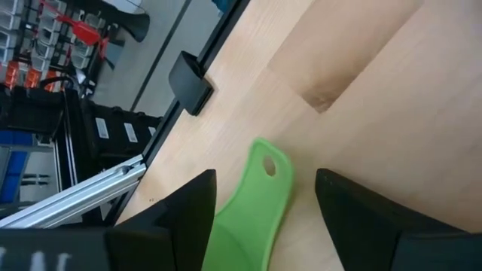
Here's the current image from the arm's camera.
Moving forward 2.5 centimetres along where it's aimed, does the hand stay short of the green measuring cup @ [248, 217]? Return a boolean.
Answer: false
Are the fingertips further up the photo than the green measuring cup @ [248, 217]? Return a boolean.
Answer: true
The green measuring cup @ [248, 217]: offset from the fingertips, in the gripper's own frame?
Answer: 0.7 centimetres left, 3.2 centimetres down, 1.4 centimetres forward
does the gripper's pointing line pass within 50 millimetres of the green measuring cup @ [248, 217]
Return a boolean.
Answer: true
